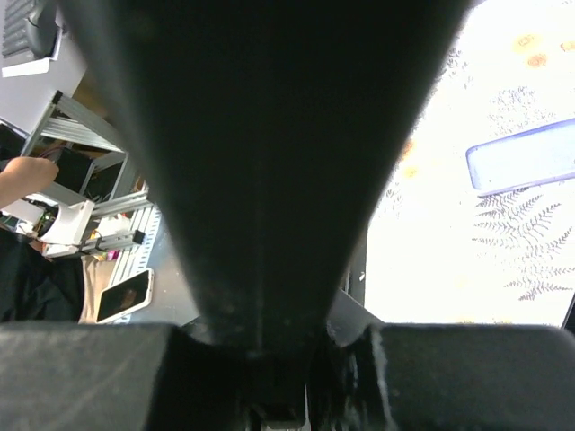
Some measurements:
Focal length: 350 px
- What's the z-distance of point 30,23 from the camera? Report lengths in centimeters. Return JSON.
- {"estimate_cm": 54.3}
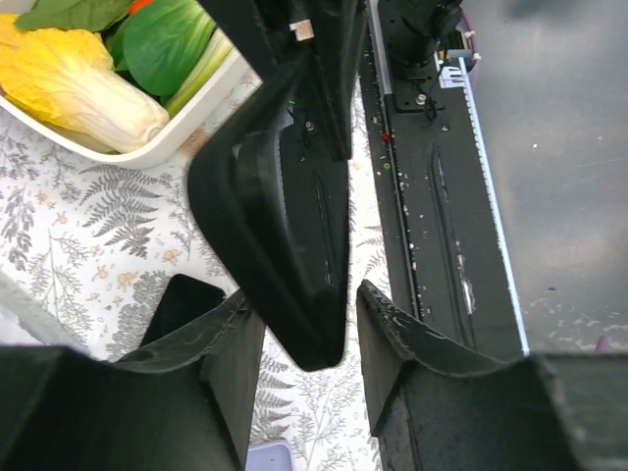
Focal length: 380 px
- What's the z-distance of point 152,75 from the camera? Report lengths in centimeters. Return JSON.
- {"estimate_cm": 44.4}
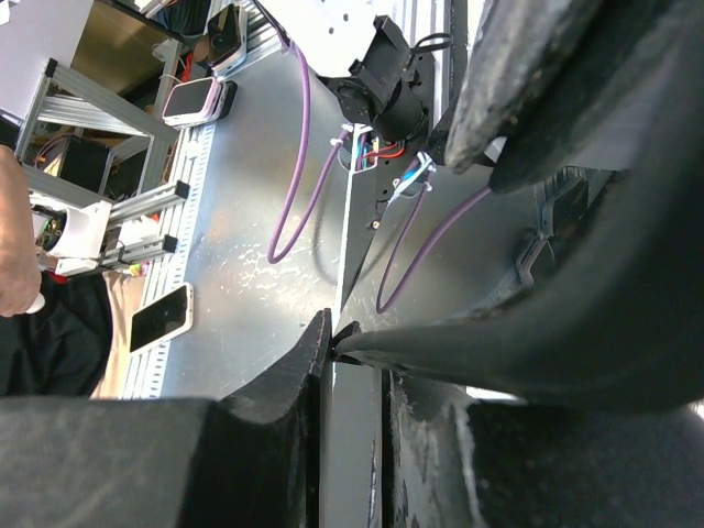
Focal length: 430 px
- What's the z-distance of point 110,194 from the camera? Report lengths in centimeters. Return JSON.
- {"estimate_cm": 245.9}
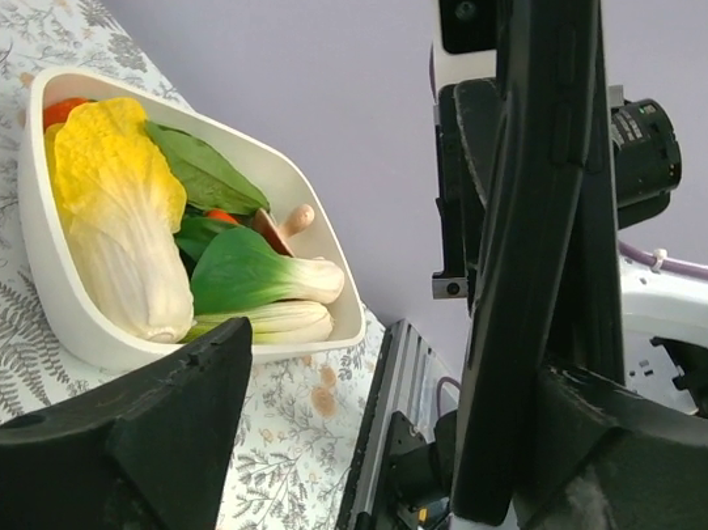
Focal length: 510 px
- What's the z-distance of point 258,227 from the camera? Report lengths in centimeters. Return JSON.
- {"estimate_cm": 62.0}
